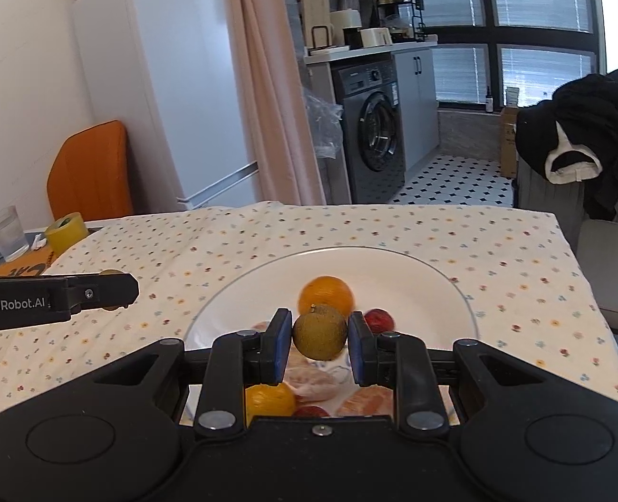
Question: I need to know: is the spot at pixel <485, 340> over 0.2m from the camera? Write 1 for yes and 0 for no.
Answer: 1

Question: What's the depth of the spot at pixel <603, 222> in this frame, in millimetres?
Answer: Looking through the camera, the spot at pixel <603, 222> is about 782mm away.

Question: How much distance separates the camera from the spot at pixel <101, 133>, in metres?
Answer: The estimated depth of the spot at pixel <101, 133> from the camera is 1.022m.

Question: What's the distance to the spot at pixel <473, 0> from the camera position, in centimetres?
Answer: From where the picture was taken, the spot at pixel <473, 0> is about 184.4cm away.

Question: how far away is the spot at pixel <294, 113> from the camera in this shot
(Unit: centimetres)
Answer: The spot at pixel <294, 113> lies at roughly 121.3cm from the camera.

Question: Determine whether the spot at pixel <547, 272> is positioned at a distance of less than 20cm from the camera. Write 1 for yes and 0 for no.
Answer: 0

